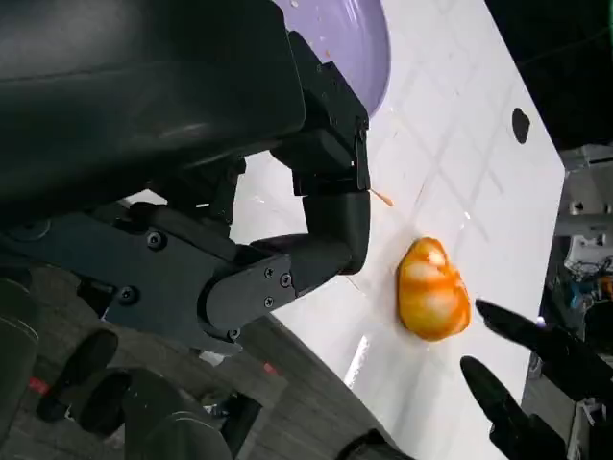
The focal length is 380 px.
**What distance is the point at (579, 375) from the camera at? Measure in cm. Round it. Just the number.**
27

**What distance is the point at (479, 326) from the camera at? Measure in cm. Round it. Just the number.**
48

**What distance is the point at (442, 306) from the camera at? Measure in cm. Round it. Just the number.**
35

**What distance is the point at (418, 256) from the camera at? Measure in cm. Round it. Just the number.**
37

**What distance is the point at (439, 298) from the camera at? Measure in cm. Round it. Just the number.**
35

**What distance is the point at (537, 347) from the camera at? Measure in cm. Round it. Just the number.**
29

